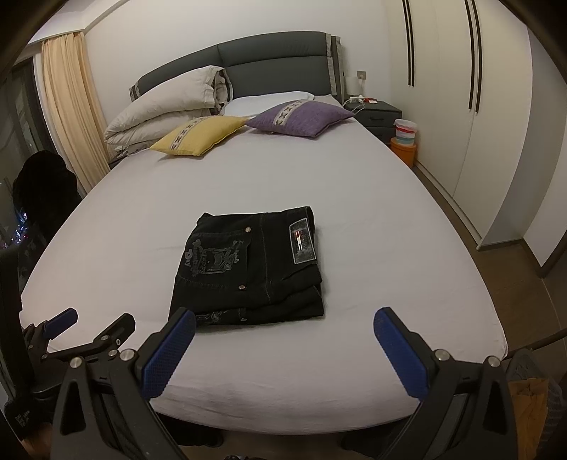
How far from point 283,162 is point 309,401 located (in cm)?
79.5

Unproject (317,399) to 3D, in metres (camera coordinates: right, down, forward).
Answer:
(0.048, 0.237, 0.266)

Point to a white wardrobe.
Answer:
(461, 106)

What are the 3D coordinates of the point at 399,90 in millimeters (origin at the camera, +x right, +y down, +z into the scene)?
(1083, -1456, 1488)

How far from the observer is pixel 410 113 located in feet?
4.751

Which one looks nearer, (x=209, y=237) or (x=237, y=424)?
(x=237, y=424)

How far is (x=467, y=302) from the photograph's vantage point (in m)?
0.324

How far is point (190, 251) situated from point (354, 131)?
1057 mm

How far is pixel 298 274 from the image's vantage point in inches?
15.80

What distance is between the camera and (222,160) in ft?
3.090

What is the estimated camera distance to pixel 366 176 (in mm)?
687

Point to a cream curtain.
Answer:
(67, 99)

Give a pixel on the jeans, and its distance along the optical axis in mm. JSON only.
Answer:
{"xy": [247, 269], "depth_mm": 418}

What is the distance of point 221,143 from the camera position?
45.10 inches

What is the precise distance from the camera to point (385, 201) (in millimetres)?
579

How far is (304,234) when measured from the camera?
45.3 centimetres

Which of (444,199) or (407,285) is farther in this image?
(444,199)

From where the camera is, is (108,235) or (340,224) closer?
(340,224)

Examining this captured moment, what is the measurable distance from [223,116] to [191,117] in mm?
496

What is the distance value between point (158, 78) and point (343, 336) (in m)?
2.631
